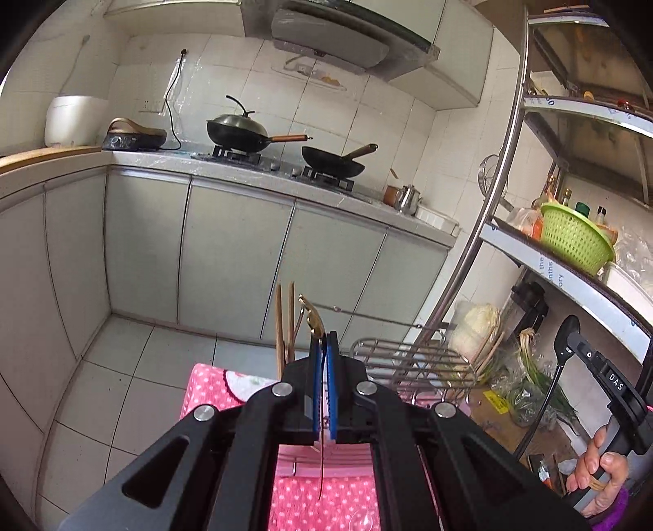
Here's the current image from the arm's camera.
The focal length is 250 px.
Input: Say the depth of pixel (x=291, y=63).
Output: Close to 103.8 cm.
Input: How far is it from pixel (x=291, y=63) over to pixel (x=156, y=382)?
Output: Straight line: 171.3 cm.
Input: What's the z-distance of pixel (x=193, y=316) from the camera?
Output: 101.8 cm.
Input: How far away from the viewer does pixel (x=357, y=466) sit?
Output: I'd estimate 29.5 cm.
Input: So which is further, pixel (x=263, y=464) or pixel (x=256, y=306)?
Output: Pixel (x=256, y=306) sits farther back.
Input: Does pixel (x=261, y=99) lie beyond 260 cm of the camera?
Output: No
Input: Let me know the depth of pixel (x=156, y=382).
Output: It's roughly 76.4 cm from the lens.
